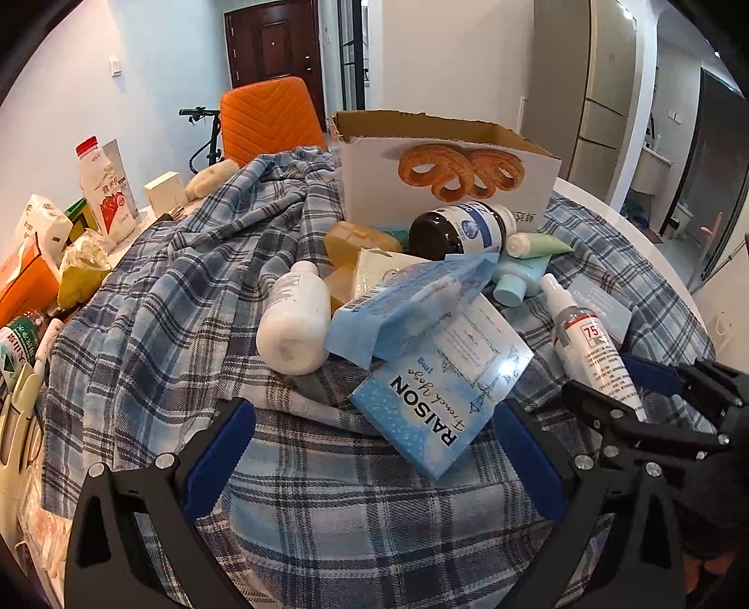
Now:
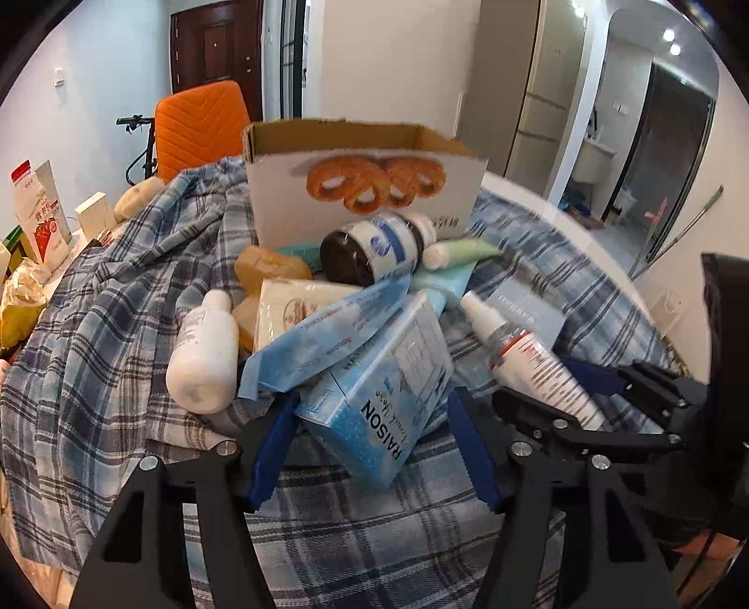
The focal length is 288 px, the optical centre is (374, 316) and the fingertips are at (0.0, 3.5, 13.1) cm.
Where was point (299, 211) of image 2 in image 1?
[388, 194]
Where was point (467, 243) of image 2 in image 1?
[544, 237]
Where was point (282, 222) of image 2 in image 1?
[370, 204]
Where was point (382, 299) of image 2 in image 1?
[475, 276]
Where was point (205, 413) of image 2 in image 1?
[293, 373]
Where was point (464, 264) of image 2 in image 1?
[541, 256]
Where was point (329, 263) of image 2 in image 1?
[419, 244]
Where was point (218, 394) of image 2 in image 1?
[312, 353]
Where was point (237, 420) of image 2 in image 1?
[326, 383]
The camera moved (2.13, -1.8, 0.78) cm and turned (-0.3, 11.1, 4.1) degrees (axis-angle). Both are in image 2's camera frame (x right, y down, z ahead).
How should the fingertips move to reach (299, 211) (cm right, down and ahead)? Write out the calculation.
Same point in image 1: (388, 194)
Lens distortion: too large to triangulate
Estimated depth: about 20.8 cm
Right of the camera: about -5.8 cm
Down from the camera: about -8.1 cm
Offset = (right, down, depth) - fingertips = (-5.8, -8.1, 20.8) - (0.0, 3.5, 13.1) = (-5.8, -11.6, 7.7) cm
Between the fingers? no
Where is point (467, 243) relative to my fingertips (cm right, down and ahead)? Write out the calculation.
Same point in image 1: (544, 237)
Lens distortion: too large to triangulate
Estimated depth: about 23.3 cm
Right of the camera: about 8.0 cm
Down from the camera: about -6.2 cm
Offset = (right, down, depth) - fingertips = (8.0, -6.2, 23.3) - (0.0, 3.5, 13.1) = (8.0, -9.7, 10.2) cm
Between the fingers? no
